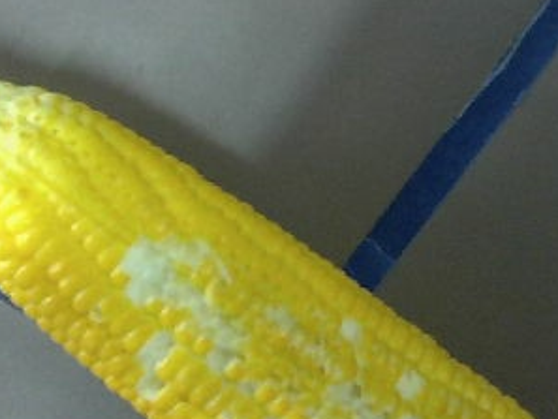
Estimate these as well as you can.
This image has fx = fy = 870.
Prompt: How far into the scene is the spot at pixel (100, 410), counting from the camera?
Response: Approx. 22.5 cm.

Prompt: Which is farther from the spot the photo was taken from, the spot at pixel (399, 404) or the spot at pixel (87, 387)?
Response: The spot at pixel (87, 387).

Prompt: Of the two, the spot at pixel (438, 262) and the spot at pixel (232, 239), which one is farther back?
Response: The spot at pixel (438, 262).

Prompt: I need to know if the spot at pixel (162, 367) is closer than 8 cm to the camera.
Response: No.

